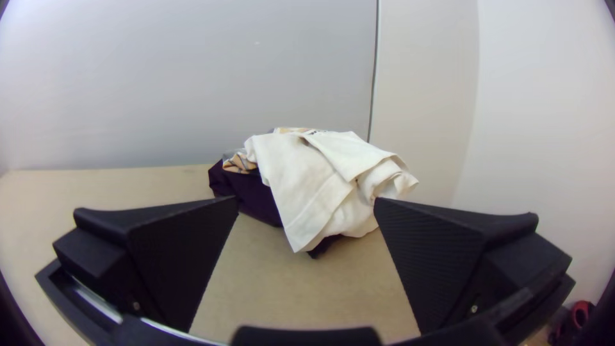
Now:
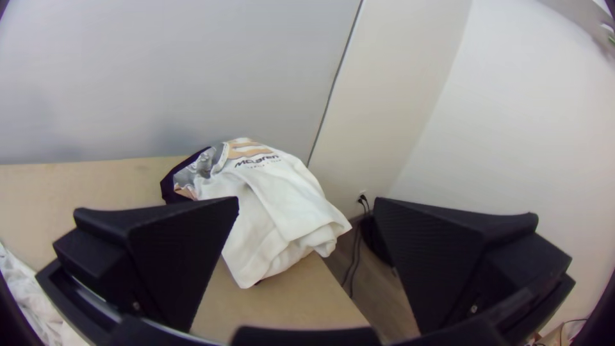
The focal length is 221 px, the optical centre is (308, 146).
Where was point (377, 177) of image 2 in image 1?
[435, 191]
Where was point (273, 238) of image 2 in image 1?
[333, 184]
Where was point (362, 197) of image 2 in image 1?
hidden
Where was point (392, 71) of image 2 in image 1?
[424, 72]
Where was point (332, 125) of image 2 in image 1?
[380, 132]
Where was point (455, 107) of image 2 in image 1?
[494, 101]
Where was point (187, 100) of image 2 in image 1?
[236, 110]
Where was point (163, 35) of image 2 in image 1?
[209, 50]
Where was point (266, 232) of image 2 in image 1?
[324, 177]
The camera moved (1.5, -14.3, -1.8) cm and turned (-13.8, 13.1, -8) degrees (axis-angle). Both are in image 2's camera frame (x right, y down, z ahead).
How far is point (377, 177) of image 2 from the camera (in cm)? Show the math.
Match in image 1: (435, 191)
Lens distortion: too large to triangulate
Depth ≈ 135.7 cm
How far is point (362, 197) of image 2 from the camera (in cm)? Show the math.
Match in image 1: hidden, so can't triangulate
Depth ≈ 140.4 cm
